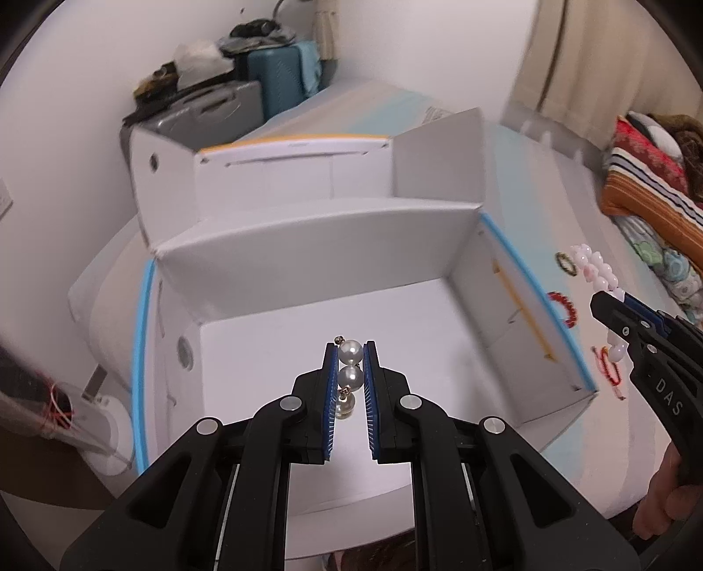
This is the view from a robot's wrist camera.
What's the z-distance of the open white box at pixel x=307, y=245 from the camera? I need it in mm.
The camera is 242 millimeters from the open white box at pixel x=307, y=245.
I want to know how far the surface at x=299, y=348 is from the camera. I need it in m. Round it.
Its depth is about 0.28 meters.
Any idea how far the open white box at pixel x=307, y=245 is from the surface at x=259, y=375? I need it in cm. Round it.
Approximately 14 centimeters.
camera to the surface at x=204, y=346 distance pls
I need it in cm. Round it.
Looks like 27 centimeters.
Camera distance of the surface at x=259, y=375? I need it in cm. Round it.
26 centimeters from the camera.
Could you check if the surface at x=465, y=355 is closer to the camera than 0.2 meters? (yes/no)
No.
